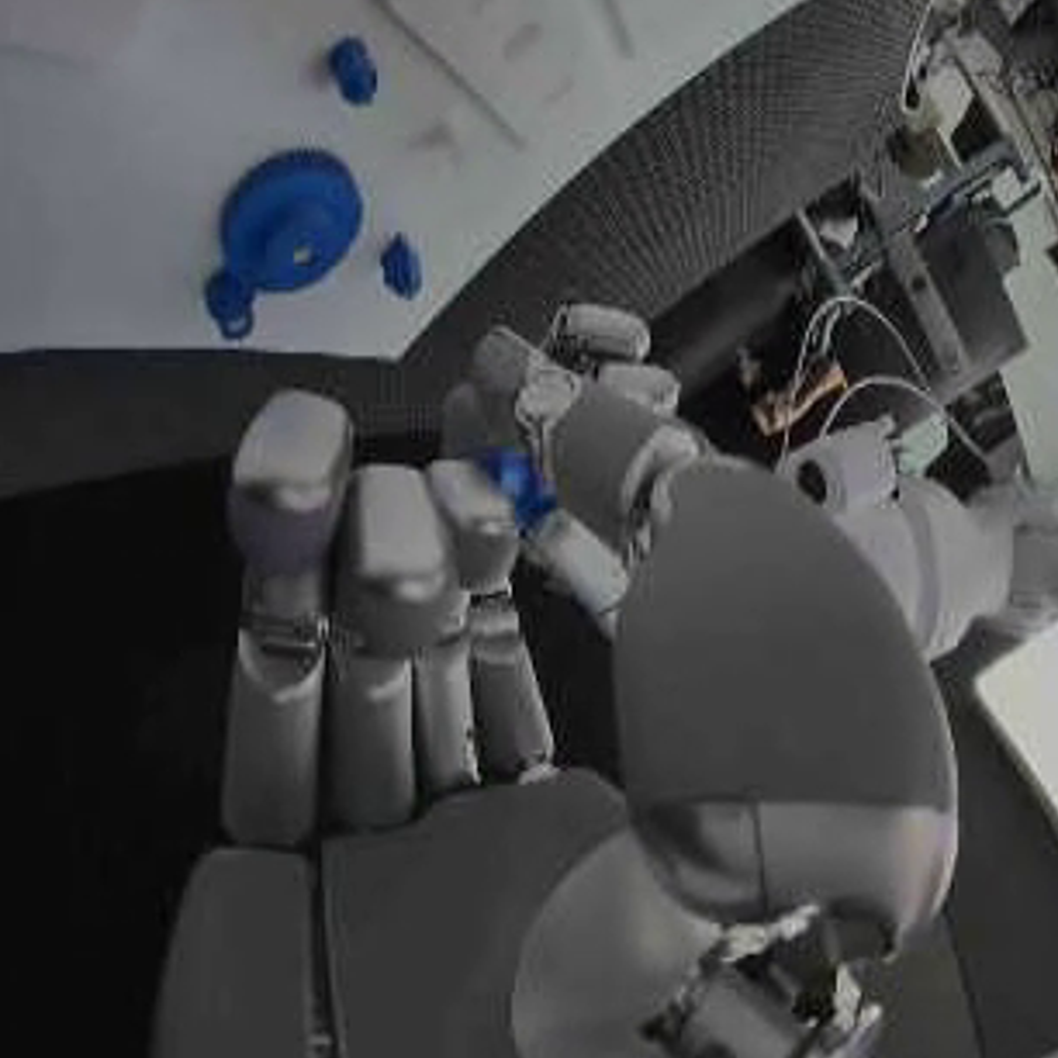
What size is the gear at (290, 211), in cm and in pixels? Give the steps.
Actual size ≈ 4.9 cm
Edges: (290, 150), (290, 292)
Size in the image = 292 - 150 = 142 px
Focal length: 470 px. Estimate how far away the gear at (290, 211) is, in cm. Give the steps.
Depth = focal length · actual size / size in the image = 470 · 4.9 / 142 = 16.2 cm
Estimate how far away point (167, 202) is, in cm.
12.1
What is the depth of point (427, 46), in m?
0.136
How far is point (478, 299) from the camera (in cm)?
34.9
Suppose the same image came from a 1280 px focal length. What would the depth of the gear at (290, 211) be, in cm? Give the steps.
Depth = focal length · actual size / size in the image = 1280 · 4.9 / 142 = 44.2 cm
